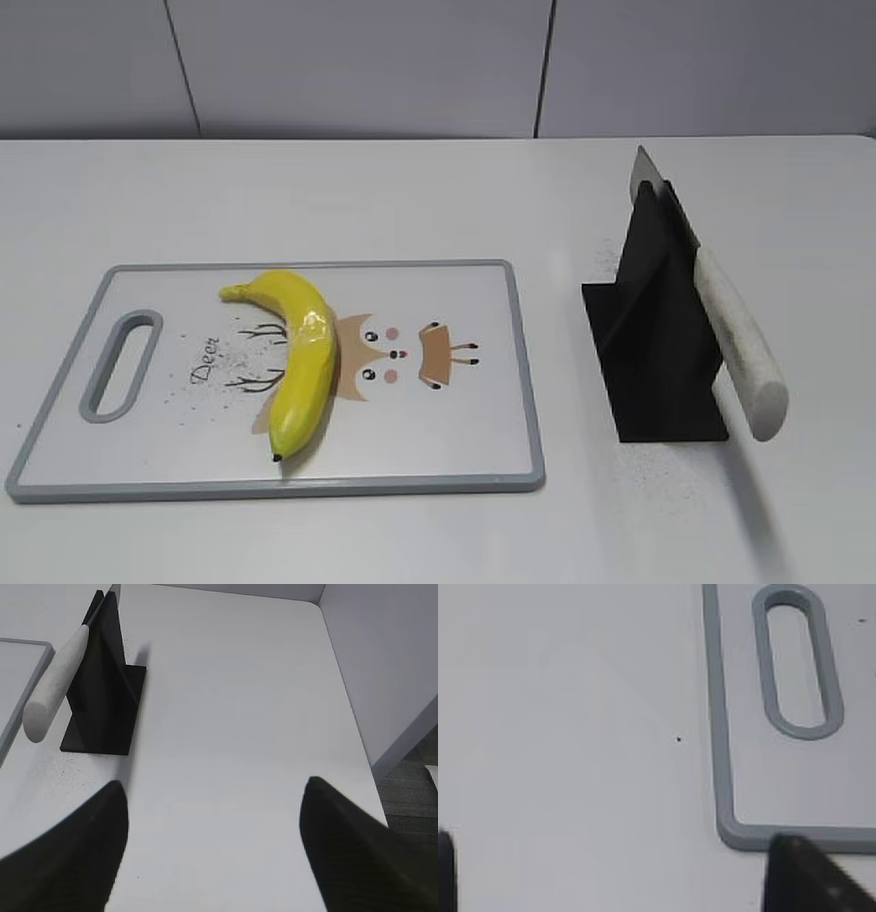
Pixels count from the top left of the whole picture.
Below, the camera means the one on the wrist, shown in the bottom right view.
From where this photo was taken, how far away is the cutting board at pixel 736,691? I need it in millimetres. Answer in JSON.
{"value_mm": 427}
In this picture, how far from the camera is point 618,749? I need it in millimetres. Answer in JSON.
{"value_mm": 408}
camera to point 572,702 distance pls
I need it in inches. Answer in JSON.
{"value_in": 16.7}
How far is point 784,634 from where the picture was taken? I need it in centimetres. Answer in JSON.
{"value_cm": 45.3}
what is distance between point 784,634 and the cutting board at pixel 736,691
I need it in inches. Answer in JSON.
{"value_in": 2.1}
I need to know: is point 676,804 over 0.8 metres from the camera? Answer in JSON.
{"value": false}
